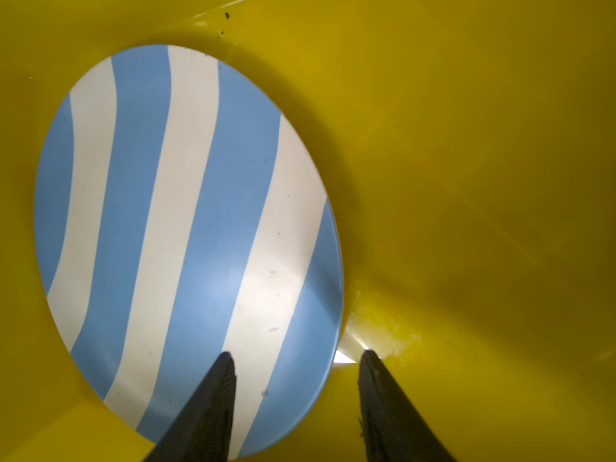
Q1. What horizontal-and-vertical displacement aligns the gripper with the round blue-and-white striped plate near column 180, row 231? No need to be exact. Don't use digits.
A1. Left by six centimetres; up by one centimetre

Q2. Is the target, the bright yellow rectangular plastic bin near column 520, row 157, left or right of where the fingers are?
A2. Right

Q3. For the hand to aim right at the bright yellow rectangular plastic bin, up or down according to its camera?
A3. Up

Q4. How far does the arm still need to advance before the fingertips are even with the bright yellow rectangular plastic bin? No need to be exact. Don't use digits.
A4. Three centimetres

Q5. How far ahead of the fingertips, in the direction they point, is the round blue-and-white striped plate? No need to be exact. Don't use digits.
A5. Six centimetres

